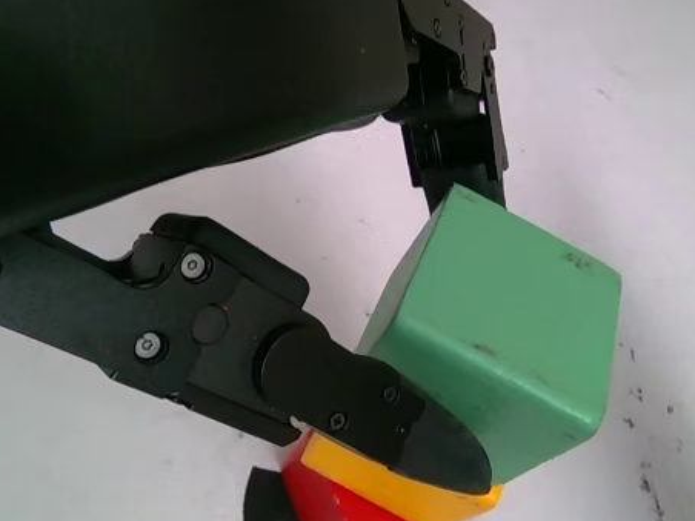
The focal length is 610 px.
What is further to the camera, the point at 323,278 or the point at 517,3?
the point at 517,3

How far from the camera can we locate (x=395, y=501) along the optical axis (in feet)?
0.59

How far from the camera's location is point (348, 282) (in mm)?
284

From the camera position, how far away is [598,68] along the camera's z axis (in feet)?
1.41

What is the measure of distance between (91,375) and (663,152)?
37.1 centimetres

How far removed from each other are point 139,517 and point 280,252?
0.12 meters

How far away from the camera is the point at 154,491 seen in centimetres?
21.8

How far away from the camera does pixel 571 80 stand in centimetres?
41.2

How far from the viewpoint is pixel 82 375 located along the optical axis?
23.0cm

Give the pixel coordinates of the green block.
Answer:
[503, 334]

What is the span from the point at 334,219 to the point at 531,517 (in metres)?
0.16

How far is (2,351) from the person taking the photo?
0.742ft

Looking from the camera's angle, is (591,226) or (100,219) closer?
(100,219)

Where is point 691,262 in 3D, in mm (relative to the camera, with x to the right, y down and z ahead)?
(207, 1, 358)

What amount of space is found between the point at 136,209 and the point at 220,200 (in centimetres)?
3.8

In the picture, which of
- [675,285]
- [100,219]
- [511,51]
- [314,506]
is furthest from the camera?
[511,51]

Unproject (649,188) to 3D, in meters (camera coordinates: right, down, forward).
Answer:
(0.192, -0.046, 0.377)

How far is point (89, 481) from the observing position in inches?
8.41
